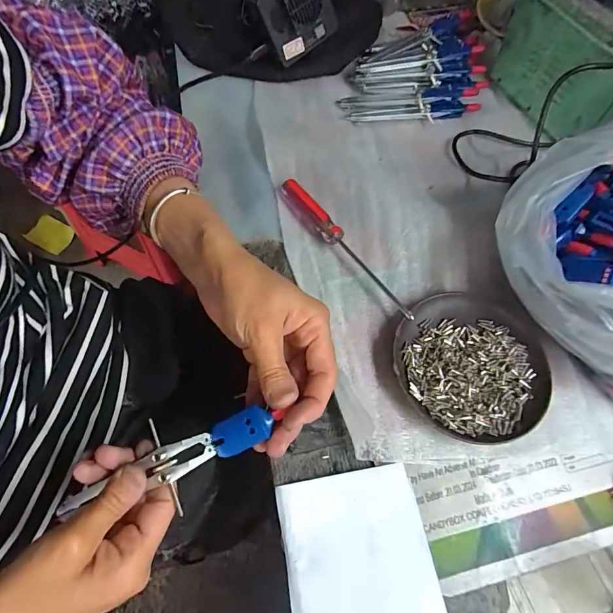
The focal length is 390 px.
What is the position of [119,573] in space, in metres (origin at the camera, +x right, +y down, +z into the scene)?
(-0.102, 0.144, 0.212)

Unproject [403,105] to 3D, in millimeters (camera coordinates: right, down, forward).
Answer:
(111, -232, 448)

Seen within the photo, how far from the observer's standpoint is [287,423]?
0.781 feet

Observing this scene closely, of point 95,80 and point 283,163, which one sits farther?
point 283,163

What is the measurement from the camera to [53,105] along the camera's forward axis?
26.4cm

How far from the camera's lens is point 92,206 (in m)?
0.32

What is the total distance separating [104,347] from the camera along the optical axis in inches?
14.89

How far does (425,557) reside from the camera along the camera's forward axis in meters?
0.27

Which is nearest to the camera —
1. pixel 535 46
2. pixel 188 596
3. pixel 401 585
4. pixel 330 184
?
pixel 401 585

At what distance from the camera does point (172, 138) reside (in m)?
0.30

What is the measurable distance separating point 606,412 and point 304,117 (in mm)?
402

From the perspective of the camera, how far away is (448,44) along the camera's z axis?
1.552 ft

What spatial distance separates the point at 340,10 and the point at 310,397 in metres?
0.50

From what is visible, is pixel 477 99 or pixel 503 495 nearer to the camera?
pixel 503 495

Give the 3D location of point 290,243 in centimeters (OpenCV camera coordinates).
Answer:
(-1.6, -6.2, 37.6)

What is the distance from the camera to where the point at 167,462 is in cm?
24.5

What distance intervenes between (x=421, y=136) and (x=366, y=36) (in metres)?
0.17

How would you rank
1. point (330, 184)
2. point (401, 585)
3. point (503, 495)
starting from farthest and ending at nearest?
1. point (330, 184)
2. point (503, 495)
3. point (401, 585)

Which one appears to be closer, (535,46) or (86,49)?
(86,49)

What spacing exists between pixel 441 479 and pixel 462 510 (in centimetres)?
2.3

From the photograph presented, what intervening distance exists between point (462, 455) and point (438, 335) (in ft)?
0.30

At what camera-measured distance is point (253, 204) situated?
394 millimetres

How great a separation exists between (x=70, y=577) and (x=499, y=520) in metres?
0.27
